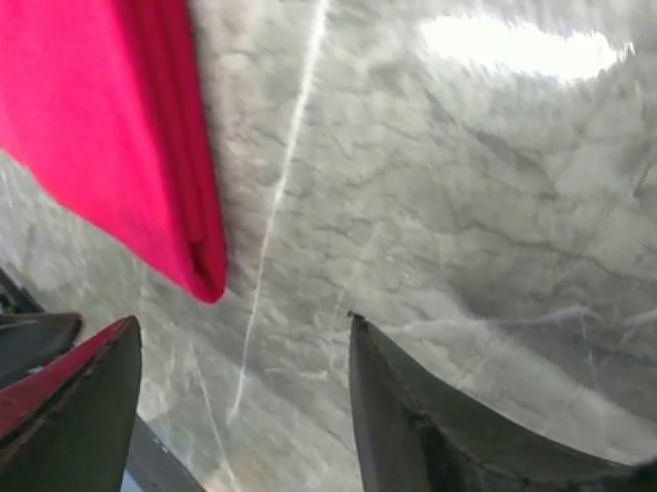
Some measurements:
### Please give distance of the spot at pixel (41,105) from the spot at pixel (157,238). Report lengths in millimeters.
~88 mm

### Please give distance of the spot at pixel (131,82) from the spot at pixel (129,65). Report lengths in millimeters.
~5 mm

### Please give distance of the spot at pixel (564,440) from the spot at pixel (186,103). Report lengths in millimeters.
~142 mm

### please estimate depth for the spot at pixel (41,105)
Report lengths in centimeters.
~26.3 cm

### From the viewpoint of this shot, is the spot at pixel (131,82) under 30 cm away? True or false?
True

